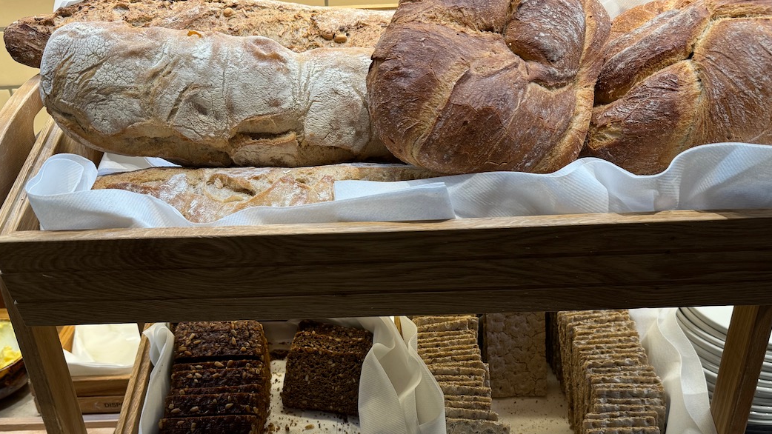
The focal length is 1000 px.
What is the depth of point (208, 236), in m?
0.773
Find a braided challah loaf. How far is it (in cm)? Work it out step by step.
Location: (487, 67)
Endpoints: (376, 133), (596, 0)
Size in pixels = sqrt((596 - 376)^2 + (133 - 0)^2) = 257 px
Actual size ≈ 20.8 cm
Distance from the camera = focal length * actual size / size in pixels = 1000 * 20.8 / 257 = 80.9 cm
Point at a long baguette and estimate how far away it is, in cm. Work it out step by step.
Location: (205, 18)
Endpoints: (5, 27), (389, 18)
Size in pixels = sqrt((389 - 5)^2 + (27 - 18)^2) = 384 px
Actual size ≈ 35.7 cm
Distance from the camera = focal length * actual size / size in pixels = 1000 * 35.7 / 384 = 93.0 cm
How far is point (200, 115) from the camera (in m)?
0.867
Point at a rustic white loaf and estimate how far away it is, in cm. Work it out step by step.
Location: (207, 96)
Endpoints: (40, 76), (367, 116)
Size in pixels = sqrt((367 - 40)^2 + (116 - 76)^2) = 329 px
Actual size ≈ 28.5 cm
Distance from the camera = focal length * actual size / size in pixels = 1000 * 28.5 / 329 = 86.6 cm
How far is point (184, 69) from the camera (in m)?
0.855
